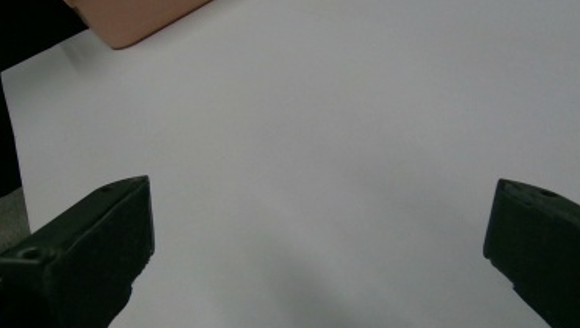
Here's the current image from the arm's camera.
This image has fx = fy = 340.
Prompt: Work out how far the bare tabletop located at [329, 130] is from the tray located at [157, 5].
(1) 15.2cm
(2) 29.6cm
Response: (2) 29.6cm

Prompt: What's the distance from my viewpoint to the bare tabletop located at [329, 130]?
(1) 47.2cm
(2) 22.2cm
(3) 10.4cm
(4) 100.4cm
Response: (2) 22.2cm

Prompt: Is the distance from the camera to the tray located at [157, 5] greater than the distance to pixel [374, 142]?
(1) No
(2) Yes
Response: (2) Yes

Prompt: How distant is pixel [350, 224] from pixel [55, 136]?
(1) 45.2cm
(2) 70.5cm
(3) 29.0cm
Response: (3) 29.0cm

Prompt: What's the 3D distance pixel [374, 142] to pixel [316, 191]?
(1) 16.2cm
(2) 4.7cm
(3) 8.8cm
Response: (2) 4.7cm

Prompt: How far does the camera sit from pixel [316, 191]?
(1) 8.9cm
(2) 19.2cm
Response: (2) 19.2cm

Prompt: Identify the one closer to the camera: pixel [227, 244] or pixel [55, 136].
(1) pixel [227, 244]
(2) pixel [55, 136]
Response: (1) pixel [227, 244]

